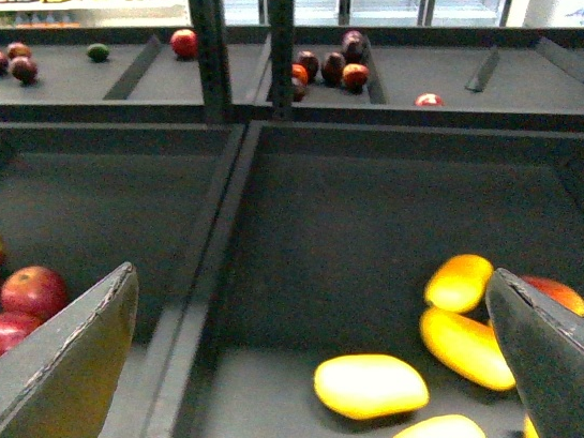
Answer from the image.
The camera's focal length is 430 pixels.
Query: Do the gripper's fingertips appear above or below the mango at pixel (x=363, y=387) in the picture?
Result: above
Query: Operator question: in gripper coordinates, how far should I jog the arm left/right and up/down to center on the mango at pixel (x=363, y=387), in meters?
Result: right by 0.082m, down by 0.332m
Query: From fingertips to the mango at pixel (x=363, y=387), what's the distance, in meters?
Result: 0.397m
